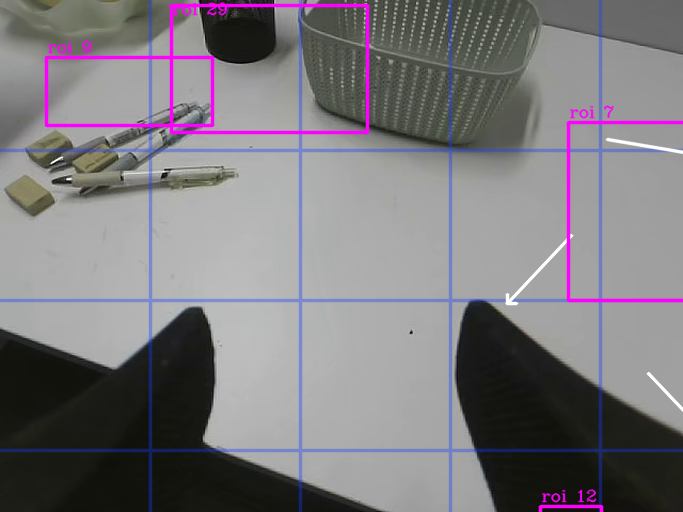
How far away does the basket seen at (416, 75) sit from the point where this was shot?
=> 435 mm
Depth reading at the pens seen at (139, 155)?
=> 455 mm
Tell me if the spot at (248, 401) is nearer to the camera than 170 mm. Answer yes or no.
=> no
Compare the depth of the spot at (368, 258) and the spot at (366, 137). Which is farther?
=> the spot at (366, 137)
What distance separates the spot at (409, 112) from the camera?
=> 469 mm
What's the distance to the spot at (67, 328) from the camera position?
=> 362 mm
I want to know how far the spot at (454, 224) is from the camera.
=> 435 mm
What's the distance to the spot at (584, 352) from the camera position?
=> 369 mm
